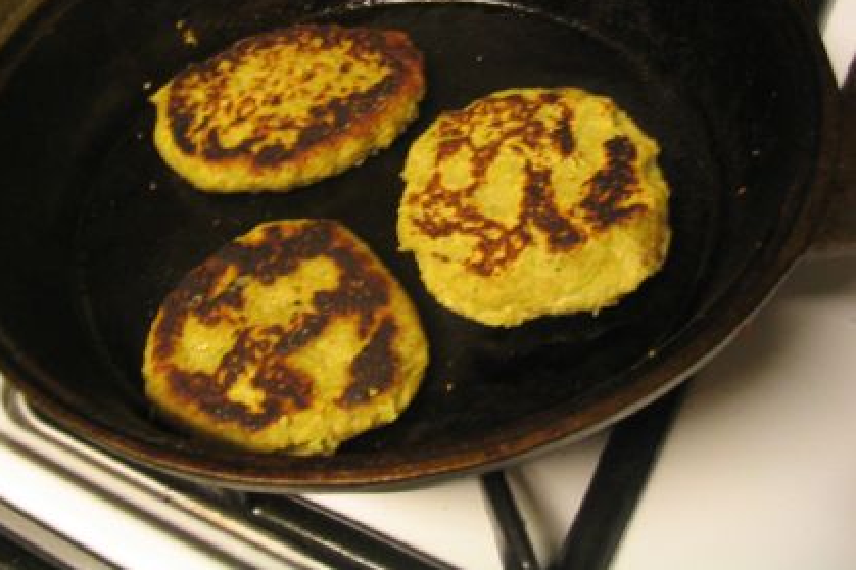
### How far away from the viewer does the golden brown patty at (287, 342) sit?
The depth is 45.1 cm.

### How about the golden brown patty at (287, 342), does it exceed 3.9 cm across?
yes

